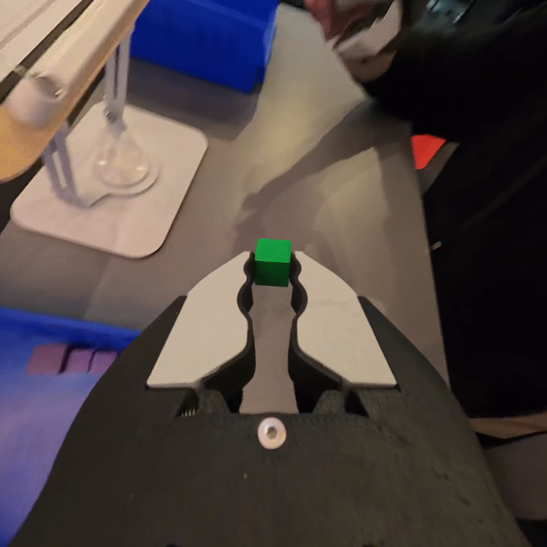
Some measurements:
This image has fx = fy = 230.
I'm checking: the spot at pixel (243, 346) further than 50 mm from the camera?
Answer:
yep
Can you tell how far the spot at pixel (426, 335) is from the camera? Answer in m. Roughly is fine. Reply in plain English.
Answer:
From where the picture was taken, the spot at pixel (426, 335) is about 0.33 m away.
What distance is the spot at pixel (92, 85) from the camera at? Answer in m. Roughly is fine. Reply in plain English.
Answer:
The spot at pixel (92, 85) has a depth from the camera of 0.35 m.
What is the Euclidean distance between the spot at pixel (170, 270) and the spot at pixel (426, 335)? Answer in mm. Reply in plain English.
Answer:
The straight-line distance between the spot at pixel (170, 270) and the spot at pixel (426, 335) is 364 mm.
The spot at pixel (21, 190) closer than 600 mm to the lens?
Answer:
yep
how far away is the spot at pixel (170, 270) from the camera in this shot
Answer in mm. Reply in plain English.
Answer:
The spot at pixel (170, 270) sits 283 mm from the camera.
